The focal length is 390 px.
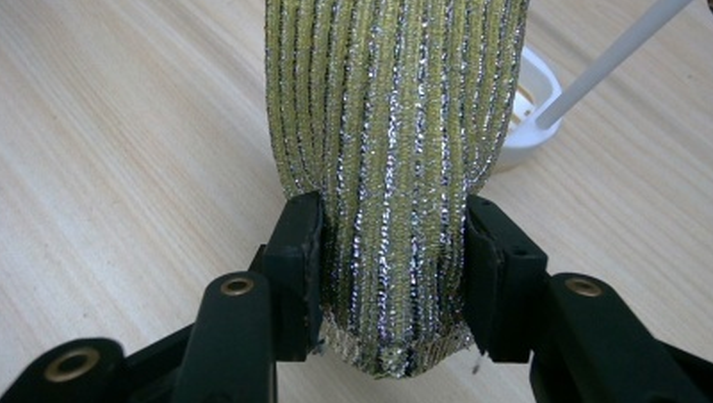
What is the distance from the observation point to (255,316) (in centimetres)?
6.2

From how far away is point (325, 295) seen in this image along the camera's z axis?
0.292 feet

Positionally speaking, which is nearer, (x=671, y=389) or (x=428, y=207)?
(x=671, y=389)

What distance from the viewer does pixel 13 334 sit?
148 mm

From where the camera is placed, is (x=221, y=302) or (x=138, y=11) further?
(x=138, y=11)

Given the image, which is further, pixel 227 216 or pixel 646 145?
pixel 646 145

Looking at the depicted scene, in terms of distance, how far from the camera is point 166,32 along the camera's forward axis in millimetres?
206

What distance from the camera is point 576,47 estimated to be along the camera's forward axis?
239mm

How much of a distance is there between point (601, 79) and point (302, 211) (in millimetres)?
133

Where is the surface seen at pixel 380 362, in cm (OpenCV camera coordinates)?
(0.5, 3.5, 8.5)

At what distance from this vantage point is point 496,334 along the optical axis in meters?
0.08

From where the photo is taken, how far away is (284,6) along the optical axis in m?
0.09

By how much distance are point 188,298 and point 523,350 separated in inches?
5.23

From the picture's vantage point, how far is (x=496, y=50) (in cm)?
8.4

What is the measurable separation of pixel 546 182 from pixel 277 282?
0.569ft

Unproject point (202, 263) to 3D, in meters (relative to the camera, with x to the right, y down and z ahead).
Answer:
(-0.066, 0.026, 0.166)

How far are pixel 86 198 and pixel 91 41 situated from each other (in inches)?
3.49

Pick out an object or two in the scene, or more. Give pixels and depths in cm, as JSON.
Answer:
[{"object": "ribbed sparkly cloth", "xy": [396, 120], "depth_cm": 7.9}]
